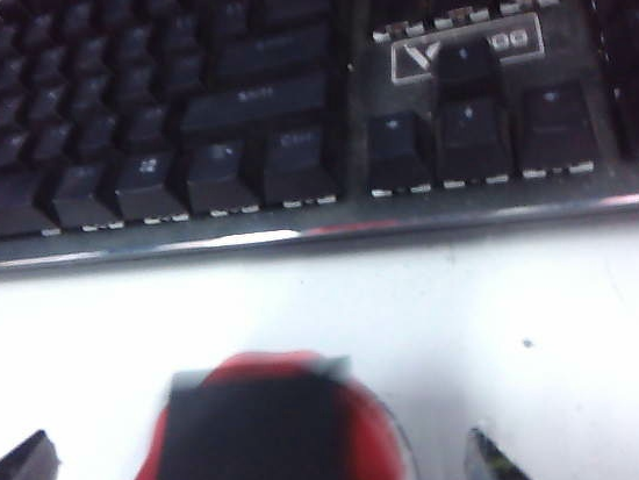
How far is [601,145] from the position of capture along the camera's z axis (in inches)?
5.05

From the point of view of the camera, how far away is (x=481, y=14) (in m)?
0.152

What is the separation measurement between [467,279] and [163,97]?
11.5 centimetres

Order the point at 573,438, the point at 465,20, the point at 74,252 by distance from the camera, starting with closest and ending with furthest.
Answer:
the point at 573,438 < the point at 465,20 < the point at 74,252

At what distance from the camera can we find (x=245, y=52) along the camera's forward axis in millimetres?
171

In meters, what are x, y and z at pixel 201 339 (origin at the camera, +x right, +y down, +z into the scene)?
(-0.038, 0.032, 0.169)

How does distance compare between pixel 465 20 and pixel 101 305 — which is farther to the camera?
pixel 101 305

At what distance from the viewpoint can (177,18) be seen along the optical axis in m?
0.189

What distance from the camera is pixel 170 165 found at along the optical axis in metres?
0.159

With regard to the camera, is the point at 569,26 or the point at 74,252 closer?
the point at 569,26

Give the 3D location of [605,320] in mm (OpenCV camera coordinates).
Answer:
(74, 21, 139)

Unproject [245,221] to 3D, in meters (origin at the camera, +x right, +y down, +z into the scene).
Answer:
(-0.022, -0.006, 0.157)

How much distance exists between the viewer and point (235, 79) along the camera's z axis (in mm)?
169

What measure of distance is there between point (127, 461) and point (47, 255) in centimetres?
7.3

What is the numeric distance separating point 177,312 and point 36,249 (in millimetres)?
54

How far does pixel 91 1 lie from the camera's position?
0.679ft

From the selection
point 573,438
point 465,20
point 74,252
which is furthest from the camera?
point 74,252

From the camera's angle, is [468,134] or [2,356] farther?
[2,356]

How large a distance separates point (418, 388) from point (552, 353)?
3.5 centimetres

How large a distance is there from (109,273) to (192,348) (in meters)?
0.051

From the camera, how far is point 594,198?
0.413 feet

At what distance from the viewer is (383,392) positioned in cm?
14.5
